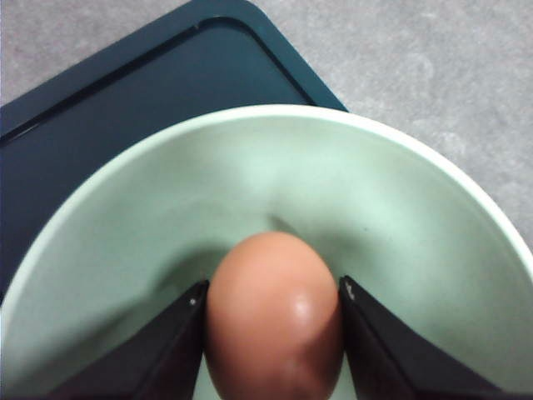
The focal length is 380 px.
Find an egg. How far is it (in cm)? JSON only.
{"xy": [275, 322], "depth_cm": 9.3}
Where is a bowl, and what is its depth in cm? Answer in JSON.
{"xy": [393, 216], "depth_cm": 12.3}
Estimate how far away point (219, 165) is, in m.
0.12
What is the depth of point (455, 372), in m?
0.07
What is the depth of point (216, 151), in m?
0.11
